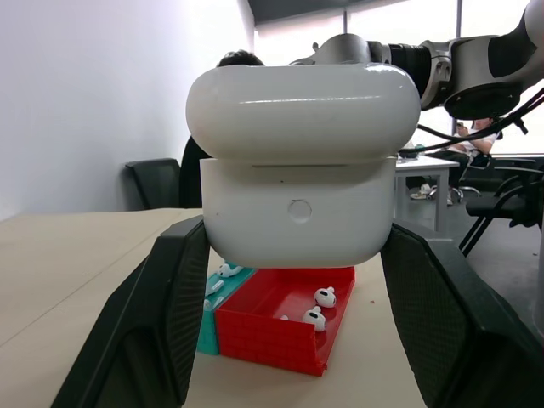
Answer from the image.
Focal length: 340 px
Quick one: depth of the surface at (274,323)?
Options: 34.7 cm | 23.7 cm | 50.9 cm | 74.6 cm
23.7 cm
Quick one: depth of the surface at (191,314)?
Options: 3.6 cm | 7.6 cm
7.6 cm
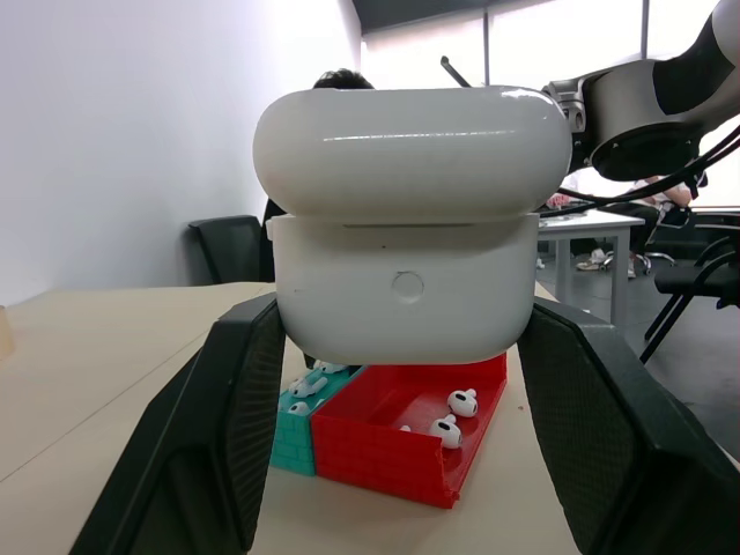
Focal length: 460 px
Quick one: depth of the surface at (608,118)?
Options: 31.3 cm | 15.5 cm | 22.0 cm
31.3 cm
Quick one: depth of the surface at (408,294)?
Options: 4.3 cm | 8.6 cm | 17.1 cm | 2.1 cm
8.6 cm
